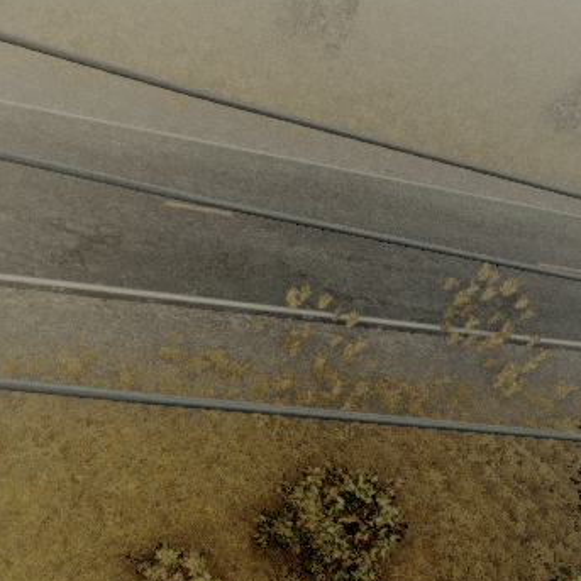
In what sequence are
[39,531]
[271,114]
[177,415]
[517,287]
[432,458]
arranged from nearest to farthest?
1. [271,114]
2. [39,531]
3. [177,415]
4. [432,458]
5. [517,287]

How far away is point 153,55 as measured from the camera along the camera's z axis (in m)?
23.3

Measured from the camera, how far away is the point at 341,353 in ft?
55.7

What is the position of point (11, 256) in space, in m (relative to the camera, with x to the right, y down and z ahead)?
(-7.85, -0.89, 15.46)

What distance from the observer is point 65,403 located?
1365cm

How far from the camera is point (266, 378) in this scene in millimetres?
15669

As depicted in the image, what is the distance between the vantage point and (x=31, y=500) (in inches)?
481

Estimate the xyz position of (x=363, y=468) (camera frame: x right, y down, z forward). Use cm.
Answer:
(203, 497, 1466)

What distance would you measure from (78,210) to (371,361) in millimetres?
10248

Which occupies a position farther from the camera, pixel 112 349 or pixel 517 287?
pixel 517 287

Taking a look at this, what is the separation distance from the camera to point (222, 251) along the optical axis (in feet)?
58.1

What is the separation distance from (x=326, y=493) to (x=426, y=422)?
902 centimetres

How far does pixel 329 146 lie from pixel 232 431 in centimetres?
1338

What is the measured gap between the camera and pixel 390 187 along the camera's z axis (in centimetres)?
2235

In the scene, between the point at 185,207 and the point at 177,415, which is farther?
the point at 185,207

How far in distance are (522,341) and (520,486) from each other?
5577mm

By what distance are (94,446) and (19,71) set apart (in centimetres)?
1452

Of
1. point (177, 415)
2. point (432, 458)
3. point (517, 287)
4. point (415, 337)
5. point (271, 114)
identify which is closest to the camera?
point (271, 114)

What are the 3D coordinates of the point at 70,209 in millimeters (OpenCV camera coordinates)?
(-6740, -2417, 16953)

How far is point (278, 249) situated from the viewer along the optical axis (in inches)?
726

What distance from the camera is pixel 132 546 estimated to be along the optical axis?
39.7ft
